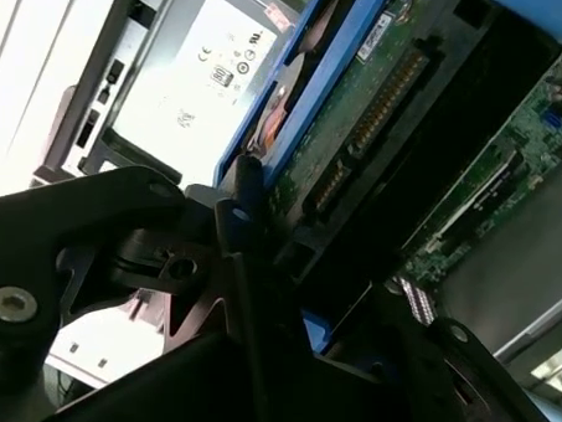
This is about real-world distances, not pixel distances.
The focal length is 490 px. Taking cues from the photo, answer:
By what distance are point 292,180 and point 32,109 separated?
0.414 metres

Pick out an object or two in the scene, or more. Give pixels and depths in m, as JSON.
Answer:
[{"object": "disk", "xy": [377, 108], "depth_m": 0.114}]

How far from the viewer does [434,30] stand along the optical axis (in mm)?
106

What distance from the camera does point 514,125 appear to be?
0.433 metres

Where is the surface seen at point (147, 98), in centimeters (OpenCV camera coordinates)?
(-8.0, -6.7, 29.3)

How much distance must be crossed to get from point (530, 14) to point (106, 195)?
0.091 m

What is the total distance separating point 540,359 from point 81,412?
36.1 centimetres

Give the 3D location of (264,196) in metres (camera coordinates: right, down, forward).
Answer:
(-0.005, -0.004, 0.146)

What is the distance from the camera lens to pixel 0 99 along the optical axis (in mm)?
459

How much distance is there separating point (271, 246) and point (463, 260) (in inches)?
16.24

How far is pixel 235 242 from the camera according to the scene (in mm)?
108

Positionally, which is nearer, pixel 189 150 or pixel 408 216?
pixel 408 216

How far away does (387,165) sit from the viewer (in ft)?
0.377

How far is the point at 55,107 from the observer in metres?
0.460

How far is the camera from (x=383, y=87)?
11.3 centimetres

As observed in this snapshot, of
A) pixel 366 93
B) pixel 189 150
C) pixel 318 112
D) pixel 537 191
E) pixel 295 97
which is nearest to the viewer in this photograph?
pixel 366 93

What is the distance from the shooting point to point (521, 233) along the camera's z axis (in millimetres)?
438

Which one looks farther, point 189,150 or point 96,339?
point 96,339
